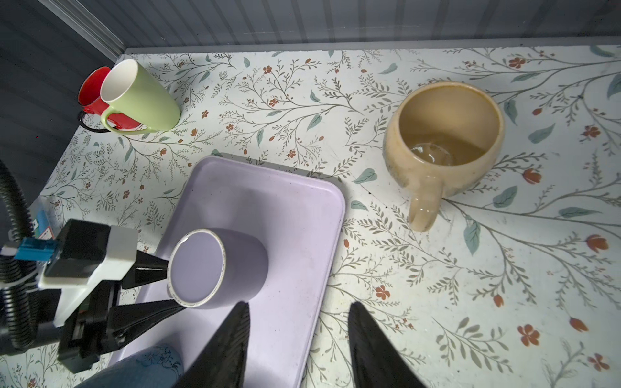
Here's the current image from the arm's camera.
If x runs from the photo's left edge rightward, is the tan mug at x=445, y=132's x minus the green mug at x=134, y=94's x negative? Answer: No.
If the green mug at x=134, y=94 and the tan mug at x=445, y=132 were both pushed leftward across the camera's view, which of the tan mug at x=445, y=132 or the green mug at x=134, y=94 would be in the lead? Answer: The green mug.
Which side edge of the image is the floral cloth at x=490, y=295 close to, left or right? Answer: Right.
